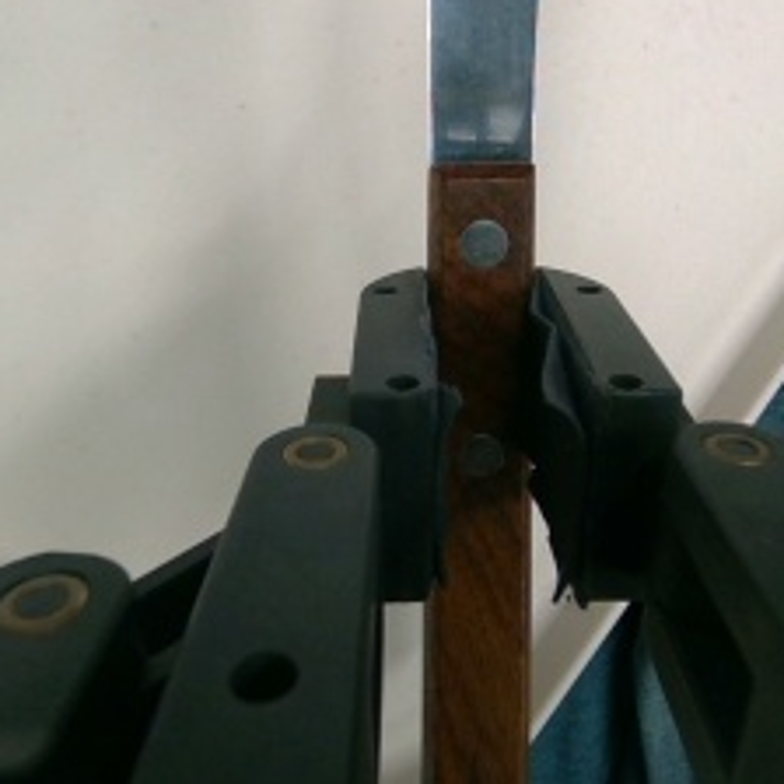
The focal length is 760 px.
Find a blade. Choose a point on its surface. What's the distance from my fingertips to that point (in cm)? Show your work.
Where the fingertips would meet: at (495, 385), depth ≈ 11.2 cm
Blade: at (481, 43), depth ≈ 9.7 cm
Forward = object depth - fingertip depth = 9.7 - 11.2 = -1.5 cm
Right of the fingertips ≈ -0.3 cm
Down from the fingertips ≈ -4.4 cm
Straight-line distance = √(forward² + right² + down²) = √((-1.5)² + (-0.3)² + (-4.4)²) = 4.7 cm
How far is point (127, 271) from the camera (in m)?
0.129
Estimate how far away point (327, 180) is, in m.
0.138
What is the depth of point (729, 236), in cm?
16.7
